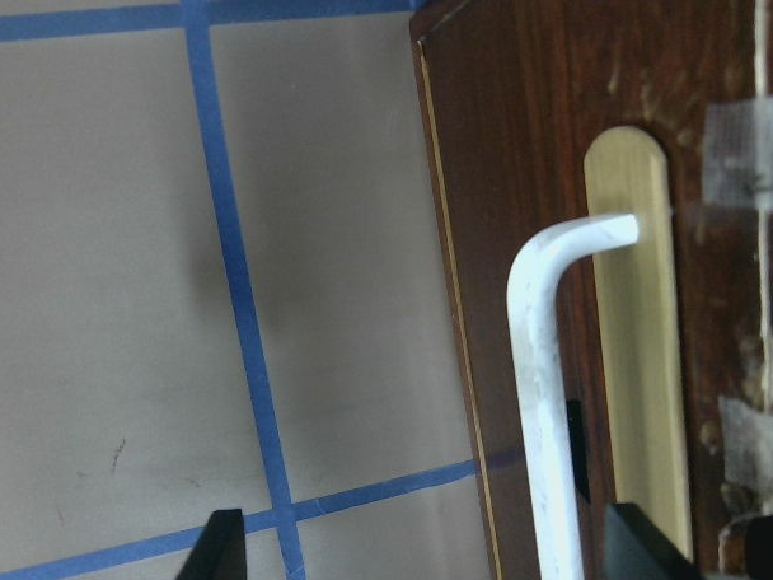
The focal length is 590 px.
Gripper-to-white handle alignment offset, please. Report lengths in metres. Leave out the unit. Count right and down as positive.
+0.028, -0.071
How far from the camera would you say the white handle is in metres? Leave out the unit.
0.140
